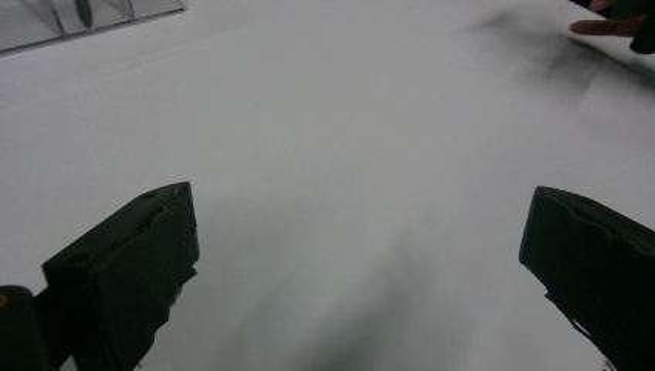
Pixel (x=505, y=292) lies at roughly 15 cm from the camera.
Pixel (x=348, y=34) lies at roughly 27 cm from the camera.
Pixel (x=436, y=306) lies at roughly 14 cm from the camera.
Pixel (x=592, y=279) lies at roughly 7 cm from the camera.
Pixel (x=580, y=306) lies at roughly 7 cm from the camera.
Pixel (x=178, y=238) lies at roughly 8 cm from the camera.
